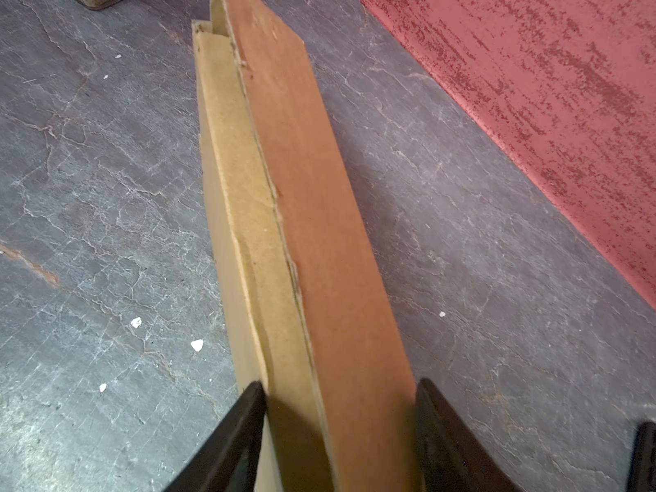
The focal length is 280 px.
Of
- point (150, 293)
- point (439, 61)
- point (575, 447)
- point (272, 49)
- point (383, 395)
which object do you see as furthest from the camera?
point (439, 61)

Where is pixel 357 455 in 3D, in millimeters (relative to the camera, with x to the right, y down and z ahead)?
(9, 55, 79)

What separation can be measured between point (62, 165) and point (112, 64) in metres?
0.119

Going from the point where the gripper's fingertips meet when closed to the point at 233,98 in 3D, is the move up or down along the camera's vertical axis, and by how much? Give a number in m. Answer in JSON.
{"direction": "up", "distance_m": 0.106}

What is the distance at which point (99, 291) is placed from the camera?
0.726ft

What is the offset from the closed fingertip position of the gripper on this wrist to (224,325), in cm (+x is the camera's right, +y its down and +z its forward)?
(-8.9, 1.4, 14.2)

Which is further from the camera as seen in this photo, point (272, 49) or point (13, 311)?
point (13, 311)

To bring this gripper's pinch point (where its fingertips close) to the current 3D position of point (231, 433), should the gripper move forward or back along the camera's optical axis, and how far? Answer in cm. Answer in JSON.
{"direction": "back", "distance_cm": 2.3}

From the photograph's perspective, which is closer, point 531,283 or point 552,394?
point 552,394

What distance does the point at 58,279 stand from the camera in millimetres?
217

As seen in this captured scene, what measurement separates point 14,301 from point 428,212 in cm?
38.5

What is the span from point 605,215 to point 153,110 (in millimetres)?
614

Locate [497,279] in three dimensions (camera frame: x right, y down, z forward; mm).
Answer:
(211, 38, 338)

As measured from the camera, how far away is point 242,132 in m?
0.111

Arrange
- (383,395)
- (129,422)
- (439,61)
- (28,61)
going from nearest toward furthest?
(383,395)
(129,422)
(28,61)
(439,61)

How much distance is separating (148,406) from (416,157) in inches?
14.54

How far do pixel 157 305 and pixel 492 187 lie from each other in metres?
0.426

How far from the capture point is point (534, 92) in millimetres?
376

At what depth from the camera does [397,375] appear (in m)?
0.100

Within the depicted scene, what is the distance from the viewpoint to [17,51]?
0.263 meters

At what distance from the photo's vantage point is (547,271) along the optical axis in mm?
366

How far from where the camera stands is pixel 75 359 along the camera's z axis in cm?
20.5

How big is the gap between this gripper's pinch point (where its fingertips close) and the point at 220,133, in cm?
10.2

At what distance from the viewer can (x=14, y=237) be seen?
0.217 meters

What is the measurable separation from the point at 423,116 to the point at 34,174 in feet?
1.429

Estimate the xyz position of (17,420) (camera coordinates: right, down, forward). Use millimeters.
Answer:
(-201, 105, 187)

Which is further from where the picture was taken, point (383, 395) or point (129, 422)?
point (129, 422)
